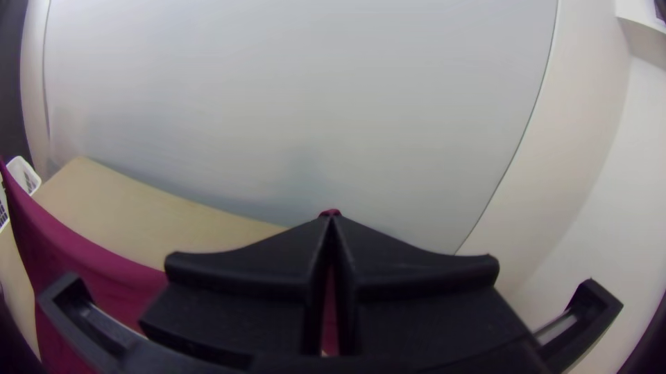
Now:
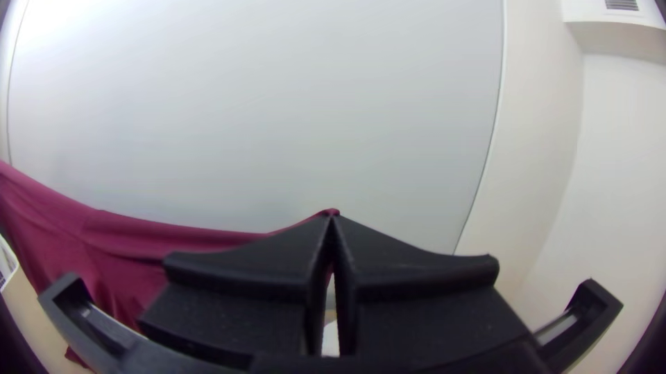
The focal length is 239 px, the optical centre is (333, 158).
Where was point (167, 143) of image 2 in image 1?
[225, 54]
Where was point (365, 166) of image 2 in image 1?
[418, 99]
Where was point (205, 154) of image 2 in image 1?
[262, 66]
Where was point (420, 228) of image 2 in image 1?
[459, 176]
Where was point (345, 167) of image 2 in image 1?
[399, 96]
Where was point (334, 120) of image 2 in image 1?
[393, 50]
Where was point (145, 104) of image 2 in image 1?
[206, 18]
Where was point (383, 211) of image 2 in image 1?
[428, 149]
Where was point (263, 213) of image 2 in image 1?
[312, 131]
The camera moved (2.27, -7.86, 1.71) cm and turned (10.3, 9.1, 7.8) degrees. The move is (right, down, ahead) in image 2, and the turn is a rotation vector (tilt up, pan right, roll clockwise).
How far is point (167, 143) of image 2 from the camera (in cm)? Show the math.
In image 1: (225, 54)
Lens distortion: too large to triangulate
Estimated depth ~ 42.3 cm
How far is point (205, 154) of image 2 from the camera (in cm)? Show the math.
In image 1: (262, 66)
Lens distortion: too large to triangulate
Estimated depth ~ 45.2 cm
